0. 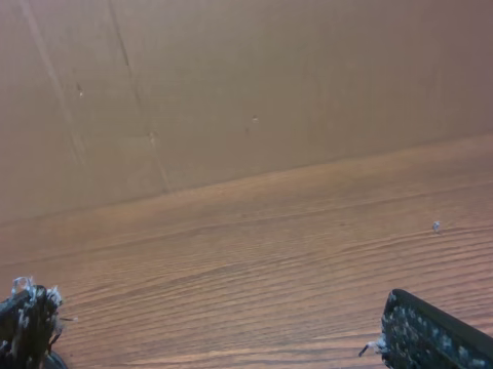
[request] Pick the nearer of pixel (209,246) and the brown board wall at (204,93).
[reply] pixel (209,246)
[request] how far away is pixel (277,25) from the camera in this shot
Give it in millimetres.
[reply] 541 millimeters
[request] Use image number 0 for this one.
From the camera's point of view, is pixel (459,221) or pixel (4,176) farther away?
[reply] pixel (4,176)
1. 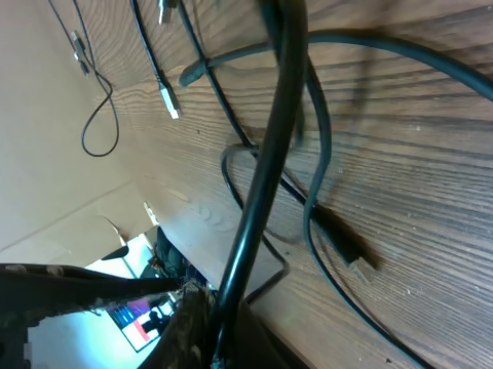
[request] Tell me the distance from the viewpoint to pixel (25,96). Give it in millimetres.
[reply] 662 millimeters
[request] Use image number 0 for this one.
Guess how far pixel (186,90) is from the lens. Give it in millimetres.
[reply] 576 millimeters
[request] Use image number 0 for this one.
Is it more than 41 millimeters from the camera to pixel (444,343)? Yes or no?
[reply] yes
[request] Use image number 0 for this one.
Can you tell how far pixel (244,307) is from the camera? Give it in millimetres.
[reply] 346 millimeters
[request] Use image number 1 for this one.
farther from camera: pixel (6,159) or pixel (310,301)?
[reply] pixel (6,159)
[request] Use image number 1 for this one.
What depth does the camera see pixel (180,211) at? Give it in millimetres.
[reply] 535 millimeters
